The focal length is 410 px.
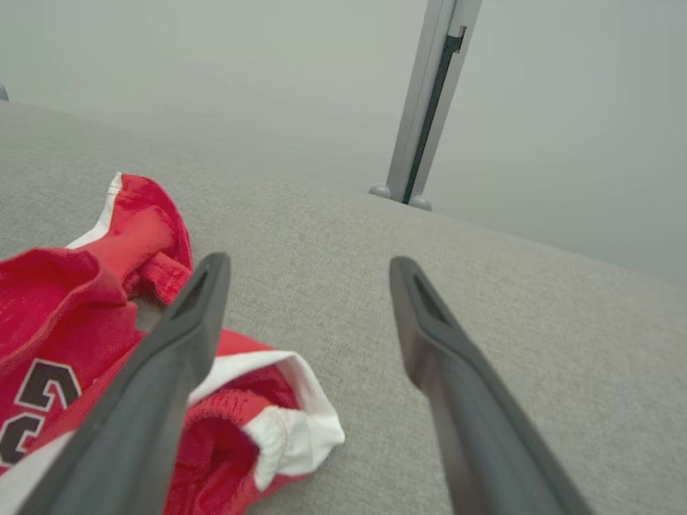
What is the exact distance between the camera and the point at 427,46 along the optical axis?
22.21 inches

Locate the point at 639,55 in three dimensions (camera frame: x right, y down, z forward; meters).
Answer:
(0.358, -0.245, 0.493)

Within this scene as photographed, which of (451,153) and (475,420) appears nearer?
(475,420)

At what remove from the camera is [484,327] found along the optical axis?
26.3 cm

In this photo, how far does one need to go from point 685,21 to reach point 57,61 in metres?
1.052

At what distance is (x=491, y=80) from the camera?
560mm

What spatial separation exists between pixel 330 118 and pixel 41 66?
67.1cm

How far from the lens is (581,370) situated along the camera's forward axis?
0.817 feet

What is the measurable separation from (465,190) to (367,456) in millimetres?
543

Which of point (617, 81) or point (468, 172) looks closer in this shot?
point (617, 81)

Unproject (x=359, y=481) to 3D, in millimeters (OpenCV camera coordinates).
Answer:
(7, 95, 174)

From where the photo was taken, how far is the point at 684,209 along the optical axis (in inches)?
22.21

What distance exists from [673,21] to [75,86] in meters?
1.009

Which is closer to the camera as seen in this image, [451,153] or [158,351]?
[158,351]

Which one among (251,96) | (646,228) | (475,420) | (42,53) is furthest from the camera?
(42,53)

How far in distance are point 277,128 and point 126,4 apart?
0.350m

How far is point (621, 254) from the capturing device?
624 millimetres

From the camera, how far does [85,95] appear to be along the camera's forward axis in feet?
2.637

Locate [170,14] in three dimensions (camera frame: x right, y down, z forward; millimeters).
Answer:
(-296, -417, 652)

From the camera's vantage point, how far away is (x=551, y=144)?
577mm

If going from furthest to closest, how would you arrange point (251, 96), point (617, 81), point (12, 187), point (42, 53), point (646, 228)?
point (42, 53)
point (251, 96)
point (646, 228)
point (617, 81)
point (12, 187)

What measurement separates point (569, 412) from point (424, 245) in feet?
0.510

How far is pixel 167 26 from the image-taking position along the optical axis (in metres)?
0.665
